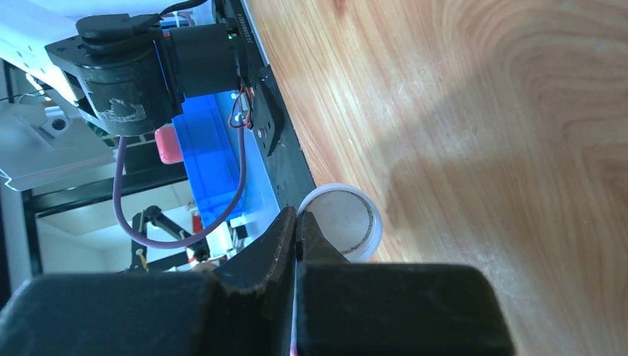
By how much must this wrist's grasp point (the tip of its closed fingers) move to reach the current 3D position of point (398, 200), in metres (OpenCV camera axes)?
(0.045, -0.007, -0.007)

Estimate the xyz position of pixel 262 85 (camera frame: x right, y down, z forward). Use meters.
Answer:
(-0.041, -0.076, 0.268)

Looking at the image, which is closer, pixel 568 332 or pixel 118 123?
pixel 568 332

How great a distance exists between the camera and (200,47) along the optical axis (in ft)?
0.903

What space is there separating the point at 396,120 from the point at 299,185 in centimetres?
15.0

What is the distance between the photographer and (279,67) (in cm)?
24.3

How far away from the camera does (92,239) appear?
3774 millimetres

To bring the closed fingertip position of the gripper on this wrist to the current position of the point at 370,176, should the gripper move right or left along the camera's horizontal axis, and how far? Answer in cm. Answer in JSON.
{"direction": "right", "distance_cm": 3.6}

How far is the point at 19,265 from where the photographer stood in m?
3.276

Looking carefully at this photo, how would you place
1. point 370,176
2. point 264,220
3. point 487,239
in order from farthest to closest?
point 264,220, point 370,176, point 487,239

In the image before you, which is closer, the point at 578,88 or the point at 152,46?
the point at 578,88

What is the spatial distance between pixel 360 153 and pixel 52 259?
458.7 centimetres

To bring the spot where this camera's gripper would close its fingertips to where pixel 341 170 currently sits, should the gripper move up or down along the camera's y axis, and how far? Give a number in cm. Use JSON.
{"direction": "up", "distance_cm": 2.2}

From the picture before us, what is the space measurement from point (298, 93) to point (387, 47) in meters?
0.105

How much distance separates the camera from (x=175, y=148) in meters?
0.545

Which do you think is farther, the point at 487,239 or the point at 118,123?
the point at 118,123

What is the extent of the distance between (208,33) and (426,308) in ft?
0.993

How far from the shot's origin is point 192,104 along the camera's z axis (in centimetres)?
57.1

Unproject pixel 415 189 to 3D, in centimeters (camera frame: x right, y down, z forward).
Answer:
(4.2, 0.5, 12.9)

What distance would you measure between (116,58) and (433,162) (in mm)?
239

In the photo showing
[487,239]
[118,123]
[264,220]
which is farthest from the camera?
[264,220]

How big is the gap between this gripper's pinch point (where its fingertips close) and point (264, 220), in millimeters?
330

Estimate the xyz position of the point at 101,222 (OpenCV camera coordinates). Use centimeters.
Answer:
(-249.7, 54.8, 376.6)

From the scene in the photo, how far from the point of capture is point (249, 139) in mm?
409

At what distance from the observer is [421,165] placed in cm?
12.1

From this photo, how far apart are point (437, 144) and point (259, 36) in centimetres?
20.9

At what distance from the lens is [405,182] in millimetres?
134
